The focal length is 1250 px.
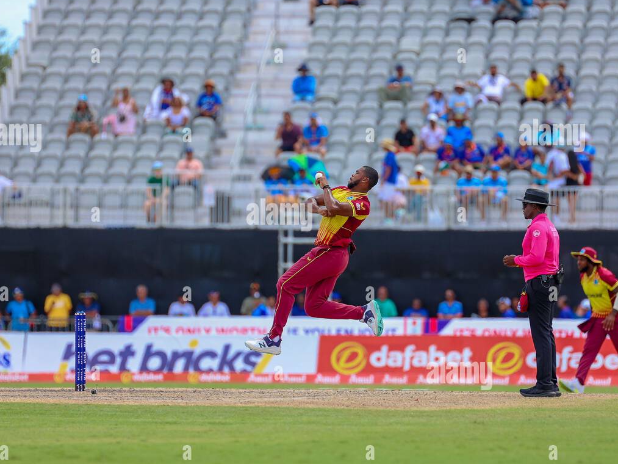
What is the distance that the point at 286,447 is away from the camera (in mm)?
9889

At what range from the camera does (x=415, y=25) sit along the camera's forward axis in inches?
1244

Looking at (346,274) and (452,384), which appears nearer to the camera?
(452,384)

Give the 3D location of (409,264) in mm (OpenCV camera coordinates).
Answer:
(2031, 651, 25347)

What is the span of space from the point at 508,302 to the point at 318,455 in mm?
15650

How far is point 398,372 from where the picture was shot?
868 inches

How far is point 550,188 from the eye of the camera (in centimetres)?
2472

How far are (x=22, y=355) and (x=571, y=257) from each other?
11.0 metres

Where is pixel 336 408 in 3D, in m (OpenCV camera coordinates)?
(0.29, 1.85, 13.10)

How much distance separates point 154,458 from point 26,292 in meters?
17.2

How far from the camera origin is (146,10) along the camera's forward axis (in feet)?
110

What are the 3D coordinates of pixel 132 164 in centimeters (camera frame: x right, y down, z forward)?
(-400, -153, 2816)

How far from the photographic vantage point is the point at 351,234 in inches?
546

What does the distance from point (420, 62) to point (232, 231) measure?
7784mm

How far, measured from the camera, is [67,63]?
3203 cm

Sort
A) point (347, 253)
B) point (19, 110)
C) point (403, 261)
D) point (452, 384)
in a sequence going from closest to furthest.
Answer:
point (347, 253) < point (452, 384) < point (403, 261) < point (19, 110)

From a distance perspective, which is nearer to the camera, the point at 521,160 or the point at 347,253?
the point at 347,253

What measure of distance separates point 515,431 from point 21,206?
55.1ft

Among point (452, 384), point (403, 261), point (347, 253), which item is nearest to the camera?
point (347, 253)

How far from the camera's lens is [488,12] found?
32.0m

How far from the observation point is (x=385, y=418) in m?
12.1

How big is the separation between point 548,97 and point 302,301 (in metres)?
7.83
